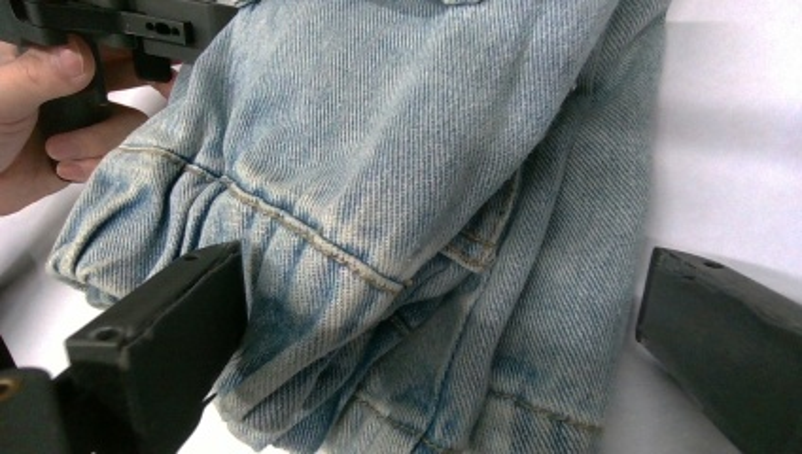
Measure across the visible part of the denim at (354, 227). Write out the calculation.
Actual span ~ 17.0 cm
Opposite edges: (65, 227), (642, 227)
Apparent span = 642 - 65 = 577 px
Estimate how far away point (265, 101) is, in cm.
11.5
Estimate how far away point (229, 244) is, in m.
0.09
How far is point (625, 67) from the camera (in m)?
0.12
